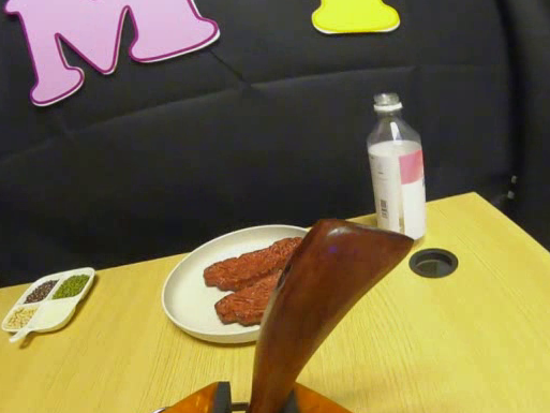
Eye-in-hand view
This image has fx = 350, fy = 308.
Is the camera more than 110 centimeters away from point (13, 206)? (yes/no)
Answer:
no
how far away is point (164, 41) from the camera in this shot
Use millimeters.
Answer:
467 millimeters
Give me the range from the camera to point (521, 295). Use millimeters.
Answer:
253 millimeters
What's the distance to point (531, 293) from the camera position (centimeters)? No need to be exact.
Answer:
25 centimeters
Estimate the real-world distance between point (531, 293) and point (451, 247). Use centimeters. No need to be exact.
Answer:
12 centimeters
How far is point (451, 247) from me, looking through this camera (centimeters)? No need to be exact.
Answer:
35 centimeters
